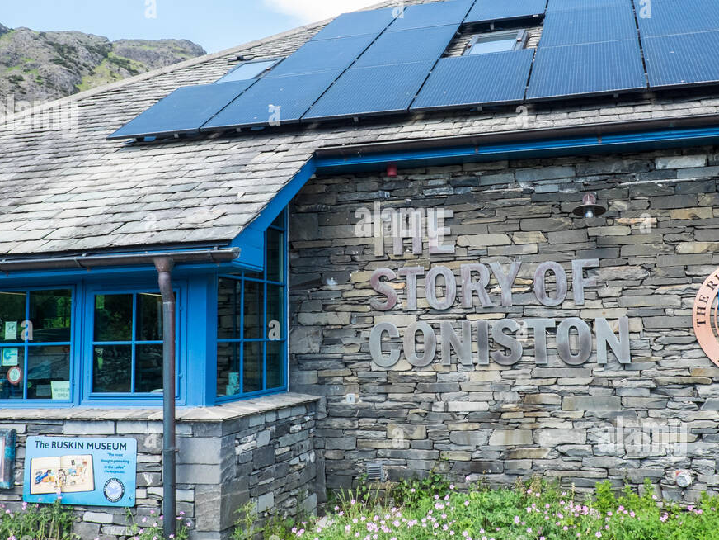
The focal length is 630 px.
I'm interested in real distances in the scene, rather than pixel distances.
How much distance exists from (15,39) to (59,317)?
61.1 m

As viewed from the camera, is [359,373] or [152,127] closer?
[359,373]

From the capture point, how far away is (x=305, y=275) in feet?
23.4

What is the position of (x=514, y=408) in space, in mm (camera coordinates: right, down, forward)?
(1594, 1412, 6342)

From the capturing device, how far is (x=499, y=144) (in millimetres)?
6320

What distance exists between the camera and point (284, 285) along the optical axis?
23.3ft

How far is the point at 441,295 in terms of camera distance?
262 inches

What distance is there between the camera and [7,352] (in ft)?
21.2

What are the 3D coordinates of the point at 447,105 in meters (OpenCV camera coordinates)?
(0.98, -1.83, 6.91)

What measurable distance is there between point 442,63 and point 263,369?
444 centimetres

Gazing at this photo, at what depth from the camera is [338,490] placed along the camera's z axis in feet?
22.3

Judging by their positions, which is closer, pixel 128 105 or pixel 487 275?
pixel 487 275

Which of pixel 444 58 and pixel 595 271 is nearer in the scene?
pixel 595 271

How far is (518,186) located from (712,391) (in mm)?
2768

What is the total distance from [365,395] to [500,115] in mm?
3381

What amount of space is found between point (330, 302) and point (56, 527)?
10.7ft

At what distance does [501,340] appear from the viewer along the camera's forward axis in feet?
21.1

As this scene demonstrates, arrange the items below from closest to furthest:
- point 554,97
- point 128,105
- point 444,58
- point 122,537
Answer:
1. point 122,537
2. point 554,97
3. point 444,58
4. point 128,105

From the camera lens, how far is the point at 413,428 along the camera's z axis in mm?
6638

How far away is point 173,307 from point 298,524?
2480 millimetres

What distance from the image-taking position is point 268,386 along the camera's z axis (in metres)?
6.72

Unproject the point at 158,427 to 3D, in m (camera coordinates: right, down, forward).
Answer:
(-1.71, 1.34, 5.51)

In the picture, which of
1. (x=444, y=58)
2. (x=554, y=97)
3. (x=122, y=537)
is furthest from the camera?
(x=444, y=58)
